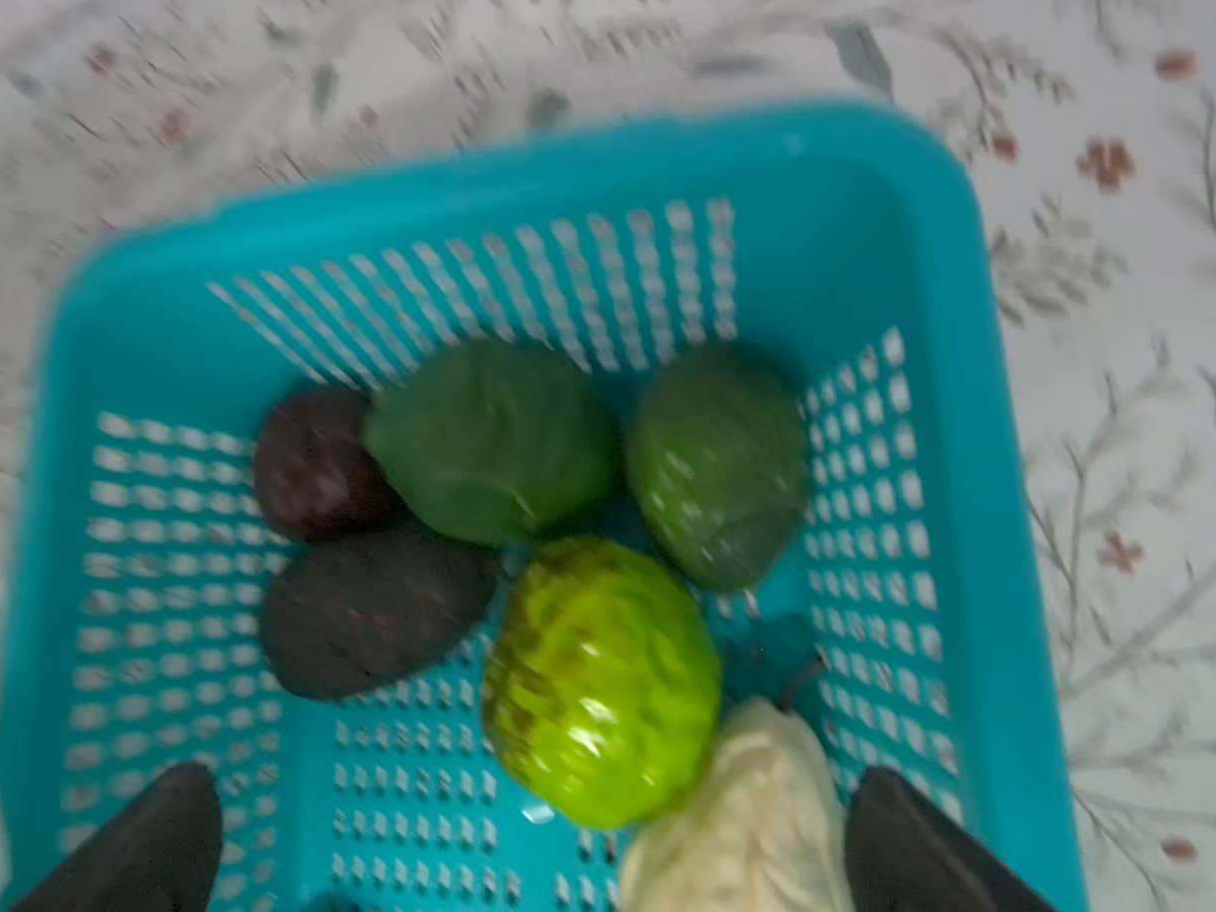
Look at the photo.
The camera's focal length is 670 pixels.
[request] Can you estimate how wide the green fruit at (604, 666) actually is?
(a) 4.5 cm (b) 6.5 cm (c) 3.1 cm (d) 9.4 cm
[reply] b
[request] Let me check the distance from the teal basket at (785, 228) to the green fruit at (604, 666).
(a) 54.1 cm (b) 11.9 cm (c) 115.4 cm (d) 25.4 cm
[reply] b
